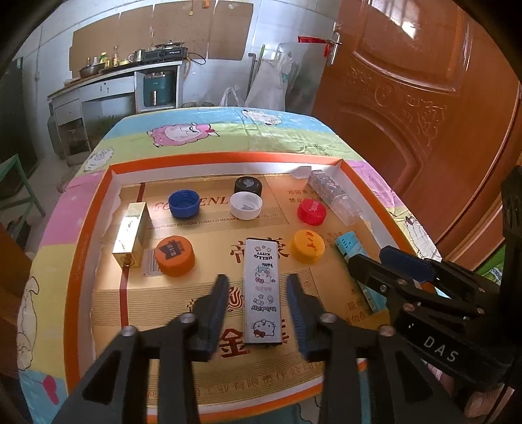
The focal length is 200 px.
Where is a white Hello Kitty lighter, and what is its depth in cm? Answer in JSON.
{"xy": [261, 271], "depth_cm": 13.8}
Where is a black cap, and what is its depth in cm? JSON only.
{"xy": [251, 184], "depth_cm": 20.8}
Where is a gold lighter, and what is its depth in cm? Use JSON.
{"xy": [127, 250], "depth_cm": 12.3}
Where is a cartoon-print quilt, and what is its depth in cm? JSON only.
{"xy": [194, 130], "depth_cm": 32.0}
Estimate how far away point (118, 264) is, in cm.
12.9
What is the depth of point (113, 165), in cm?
17.1
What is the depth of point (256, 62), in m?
1.378
